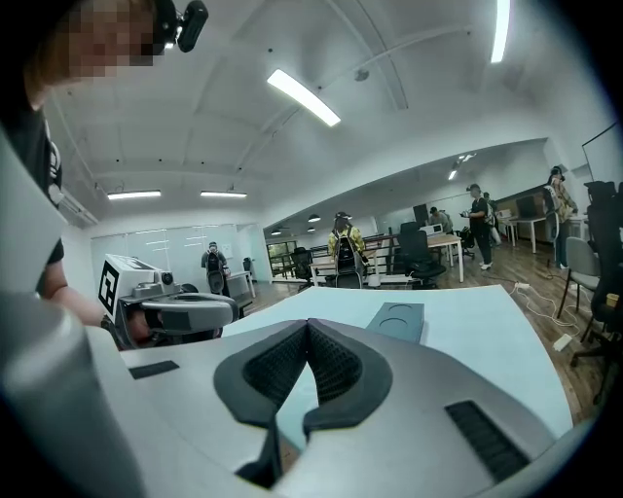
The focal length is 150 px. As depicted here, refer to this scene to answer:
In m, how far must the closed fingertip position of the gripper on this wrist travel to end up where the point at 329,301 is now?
0.784

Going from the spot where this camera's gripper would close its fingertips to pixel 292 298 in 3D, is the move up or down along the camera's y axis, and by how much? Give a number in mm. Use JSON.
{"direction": "down", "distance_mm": 317}

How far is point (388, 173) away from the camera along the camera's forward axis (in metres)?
2.510

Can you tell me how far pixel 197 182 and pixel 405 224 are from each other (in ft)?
17.444

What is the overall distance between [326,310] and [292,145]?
12.468ft

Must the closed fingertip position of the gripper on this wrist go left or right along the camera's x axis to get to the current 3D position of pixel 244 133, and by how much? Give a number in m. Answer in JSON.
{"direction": "left", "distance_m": 1.337}

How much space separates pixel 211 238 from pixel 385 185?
6.686 metres

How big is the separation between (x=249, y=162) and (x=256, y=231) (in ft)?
8.872

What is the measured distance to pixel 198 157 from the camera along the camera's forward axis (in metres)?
2.665

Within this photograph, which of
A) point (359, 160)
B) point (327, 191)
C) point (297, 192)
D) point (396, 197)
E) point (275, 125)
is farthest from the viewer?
point (396, 197)

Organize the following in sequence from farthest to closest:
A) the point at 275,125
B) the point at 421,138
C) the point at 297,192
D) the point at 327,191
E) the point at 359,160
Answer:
the point at 297,192
the point at 327,191
the point at 359,160
the point at 275,125
the point at 421,138

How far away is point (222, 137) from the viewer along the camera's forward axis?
2398 mm

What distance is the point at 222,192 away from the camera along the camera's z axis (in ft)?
10.807

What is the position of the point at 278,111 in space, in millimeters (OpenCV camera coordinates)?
(-553, -2521, 2122)

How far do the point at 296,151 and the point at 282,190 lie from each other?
4.498 ft

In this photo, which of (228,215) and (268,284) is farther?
(268,284)

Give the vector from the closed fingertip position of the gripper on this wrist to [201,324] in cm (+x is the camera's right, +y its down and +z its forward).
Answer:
(-9.7, 2.2, 0.7)

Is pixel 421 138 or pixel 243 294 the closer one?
pixel 421 138

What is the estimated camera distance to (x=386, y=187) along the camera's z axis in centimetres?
532.8

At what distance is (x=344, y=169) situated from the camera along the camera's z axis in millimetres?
3119

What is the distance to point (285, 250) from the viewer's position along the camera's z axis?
258.59 inches

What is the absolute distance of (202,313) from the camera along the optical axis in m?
0.116

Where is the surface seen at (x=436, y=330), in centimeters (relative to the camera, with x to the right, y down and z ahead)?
(41.5, 27.1, 34.9)

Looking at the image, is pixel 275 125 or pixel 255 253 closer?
pixel 275 125

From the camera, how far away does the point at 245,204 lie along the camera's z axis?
509.9cm

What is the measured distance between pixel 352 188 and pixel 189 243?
4.675 m

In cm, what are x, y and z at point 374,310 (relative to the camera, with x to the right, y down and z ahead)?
(29.6, 28.9, 60.3)
